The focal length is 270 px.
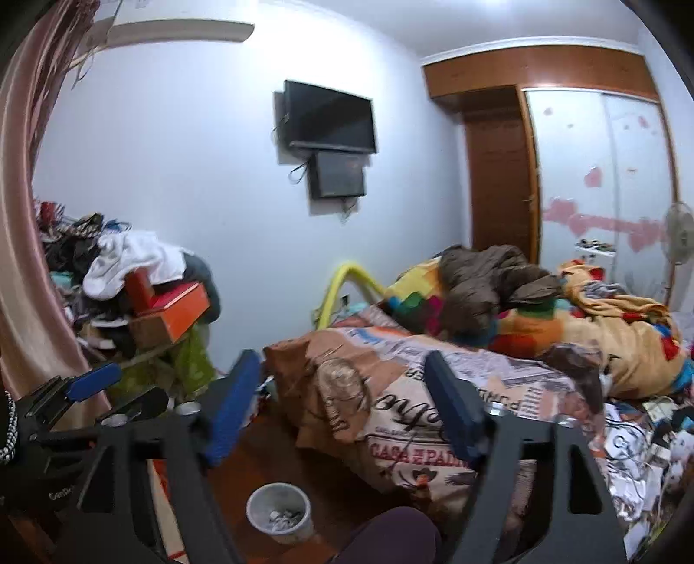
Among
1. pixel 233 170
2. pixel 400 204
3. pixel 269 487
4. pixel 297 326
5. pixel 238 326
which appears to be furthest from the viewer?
pixel 400 204

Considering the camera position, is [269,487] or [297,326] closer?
[269,487]

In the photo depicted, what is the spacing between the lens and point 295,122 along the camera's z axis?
49.73 inches

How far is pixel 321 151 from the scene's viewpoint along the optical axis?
1.42m

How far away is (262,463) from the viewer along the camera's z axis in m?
0.88

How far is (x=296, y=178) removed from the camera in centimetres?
144.0

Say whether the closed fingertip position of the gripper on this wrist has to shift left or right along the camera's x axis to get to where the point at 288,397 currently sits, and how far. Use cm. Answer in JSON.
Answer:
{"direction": "left", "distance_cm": 16.1}

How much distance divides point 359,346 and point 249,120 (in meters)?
1.26

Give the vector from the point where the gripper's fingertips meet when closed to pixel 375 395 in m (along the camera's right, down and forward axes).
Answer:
(0.091, 0.231, 0.492)

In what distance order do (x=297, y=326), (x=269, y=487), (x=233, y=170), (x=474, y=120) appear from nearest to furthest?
(x=269, y=487), (x=233, y=170), (x=297, y=326), (x=474, y=120)

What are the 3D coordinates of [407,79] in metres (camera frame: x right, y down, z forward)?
(0.662, -1.993, 1.925)

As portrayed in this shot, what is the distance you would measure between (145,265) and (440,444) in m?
0.94

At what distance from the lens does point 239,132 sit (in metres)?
1.16

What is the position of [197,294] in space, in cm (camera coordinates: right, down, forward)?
(-47.3, 2.5, 80.7)

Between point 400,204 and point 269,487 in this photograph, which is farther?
point 400,204

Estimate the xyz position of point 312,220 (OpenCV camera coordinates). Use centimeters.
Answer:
(-15.8, -40.4, 157.0)

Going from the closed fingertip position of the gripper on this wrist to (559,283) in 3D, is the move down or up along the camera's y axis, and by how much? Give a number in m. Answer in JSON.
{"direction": "up", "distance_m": 0.052}

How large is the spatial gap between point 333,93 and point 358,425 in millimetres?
1757

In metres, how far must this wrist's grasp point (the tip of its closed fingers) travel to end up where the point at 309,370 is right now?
0.62

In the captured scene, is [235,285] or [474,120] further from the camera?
[474,120]

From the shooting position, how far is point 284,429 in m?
1.07

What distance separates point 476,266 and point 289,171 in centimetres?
110.7

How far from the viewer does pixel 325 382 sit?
666mm

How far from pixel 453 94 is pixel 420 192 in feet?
3.89

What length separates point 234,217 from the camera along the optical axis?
1253 millimetres

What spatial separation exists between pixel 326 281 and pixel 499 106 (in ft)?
8.95

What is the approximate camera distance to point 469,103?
2.14 metres
